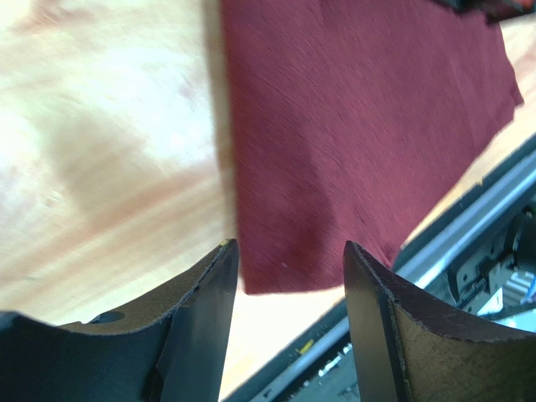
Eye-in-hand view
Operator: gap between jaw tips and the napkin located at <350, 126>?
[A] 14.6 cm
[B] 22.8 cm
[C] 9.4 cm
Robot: [C] 9.4 cm
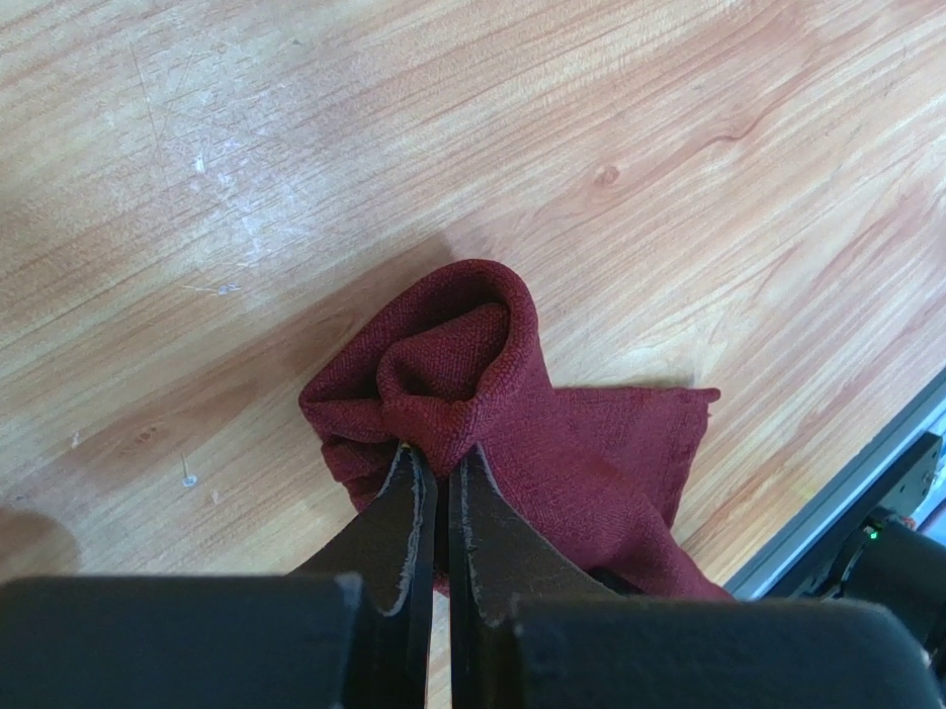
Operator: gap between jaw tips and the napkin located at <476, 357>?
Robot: 2.3 cm.
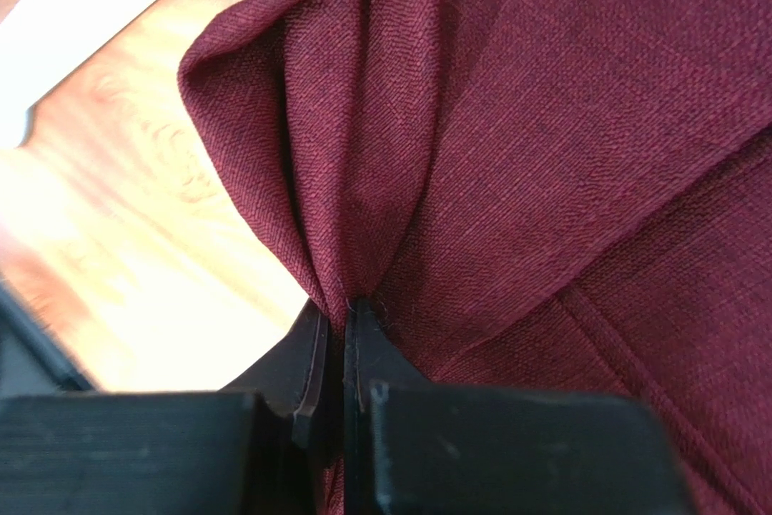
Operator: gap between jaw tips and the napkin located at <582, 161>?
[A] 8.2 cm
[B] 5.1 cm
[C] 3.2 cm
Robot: [A] 8.2 cm
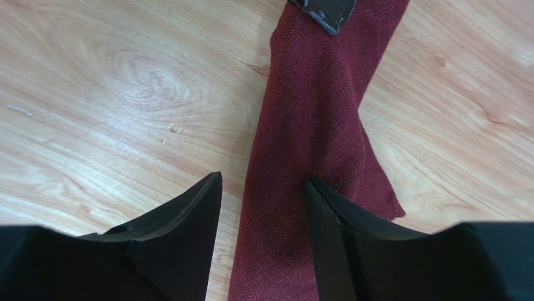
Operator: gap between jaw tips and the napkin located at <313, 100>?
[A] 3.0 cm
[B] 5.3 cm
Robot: [B] 5.3 cm
